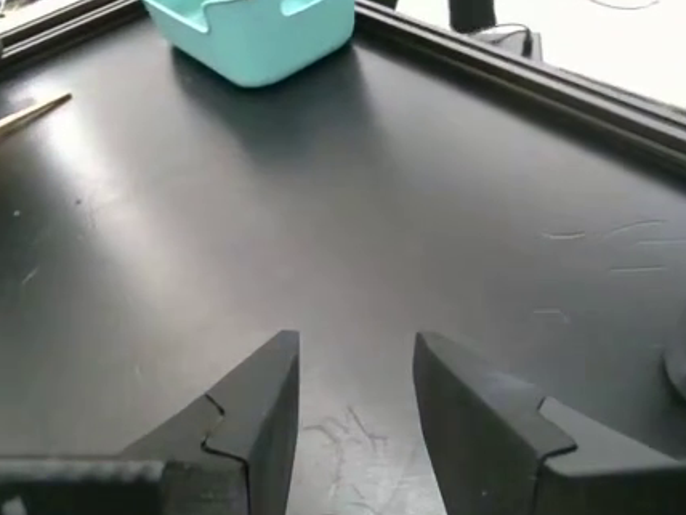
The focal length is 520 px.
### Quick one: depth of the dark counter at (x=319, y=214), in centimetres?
32.0

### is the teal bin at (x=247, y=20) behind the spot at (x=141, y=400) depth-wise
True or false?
true

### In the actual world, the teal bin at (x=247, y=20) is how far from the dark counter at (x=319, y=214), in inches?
6.3

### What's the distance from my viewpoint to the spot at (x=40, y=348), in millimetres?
273

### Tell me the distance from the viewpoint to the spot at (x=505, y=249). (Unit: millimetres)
284

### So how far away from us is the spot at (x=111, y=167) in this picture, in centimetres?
38.1

